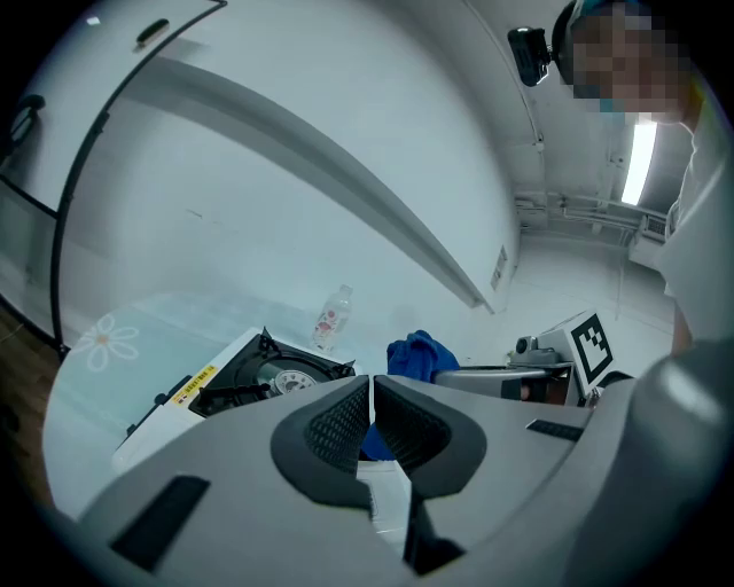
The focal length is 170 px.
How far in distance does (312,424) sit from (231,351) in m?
0.248

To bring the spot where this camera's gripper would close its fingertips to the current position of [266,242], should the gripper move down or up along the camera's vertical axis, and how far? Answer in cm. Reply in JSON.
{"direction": "up", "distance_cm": 27.2}

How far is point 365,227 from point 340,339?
0.603m

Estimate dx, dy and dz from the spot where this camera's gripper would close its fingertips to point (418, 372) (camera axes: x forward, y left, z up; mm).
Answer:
(25, -35, -14)

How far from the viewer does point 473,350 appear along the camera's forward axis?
2.517 metres

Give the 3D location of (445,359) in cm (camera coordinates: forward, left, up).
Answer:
(14.7, -7.3, -6.3)

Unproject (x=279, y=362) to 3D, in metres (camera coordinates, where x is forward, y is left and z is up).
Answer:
(0.254, 0.143, -0.116)

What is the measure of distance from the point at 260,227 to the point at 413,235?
2.979 feet

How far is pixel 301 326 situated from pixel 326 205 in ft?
1.869

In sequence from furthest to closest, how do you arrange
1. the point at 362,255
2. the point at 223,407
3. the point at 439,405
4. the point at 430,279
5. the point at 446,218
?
the point at 430,279, the point at 446,218, the point at 362,255, the point at 223,407, the point at 439,405

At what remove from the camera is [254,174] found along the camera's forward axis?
565mm

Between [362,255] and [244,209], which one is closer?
[244,209]

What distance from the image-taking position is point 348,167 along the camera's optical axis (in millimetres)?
707

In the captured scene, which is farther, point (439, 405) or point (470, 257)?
point (470, 257)

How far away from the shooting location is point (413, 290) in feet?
4.162

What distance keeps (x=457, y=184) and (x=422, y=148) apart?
40.8cm

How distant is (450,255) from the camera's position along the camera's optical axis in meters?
1.184

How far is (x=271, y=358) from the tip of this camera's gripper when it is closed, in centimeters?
22.5

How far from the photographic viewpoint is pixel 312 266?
823 millimetres

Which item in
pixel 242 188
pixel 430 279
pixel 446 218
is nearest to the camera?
pixel 242 188

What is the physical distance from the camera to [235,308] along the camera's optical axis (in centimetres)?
50.6

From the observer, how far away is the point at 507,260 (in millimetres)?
2087

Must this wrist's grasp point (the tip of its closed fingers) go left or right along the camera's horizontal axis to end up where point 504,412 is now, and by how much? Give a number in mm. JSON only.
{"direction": "right", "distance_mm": 45}

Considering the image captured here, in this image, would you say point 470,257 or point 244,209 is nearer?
point 244,209

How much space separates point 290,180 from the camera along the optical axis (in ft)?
2.141

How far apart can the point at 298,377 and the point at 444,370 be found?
0.717 feet

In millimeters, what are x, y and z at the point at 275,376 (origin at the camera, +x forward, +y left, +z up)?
(220, 132, -123)
